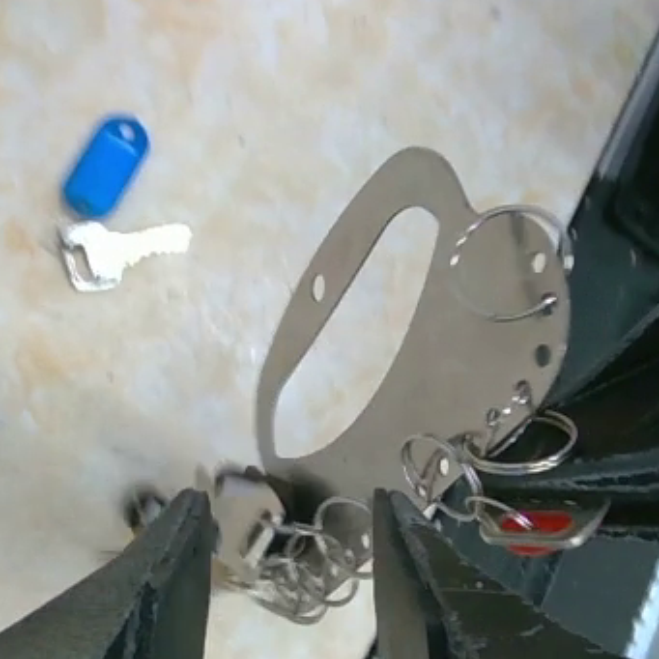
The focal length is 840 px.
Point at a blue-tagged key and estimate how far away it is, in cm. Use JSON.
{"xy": [116, 151], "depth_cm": 33.6}
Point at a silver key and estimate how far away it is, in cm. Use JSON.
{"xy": [111, 250], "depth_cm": 33.4}
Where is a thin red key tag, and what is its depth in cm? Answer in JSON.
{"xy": [547, 520], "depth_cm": 16.6}
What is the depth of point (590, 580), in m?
0.389
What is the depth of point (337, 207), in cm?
37.3
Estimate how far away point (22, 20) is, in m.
0.333
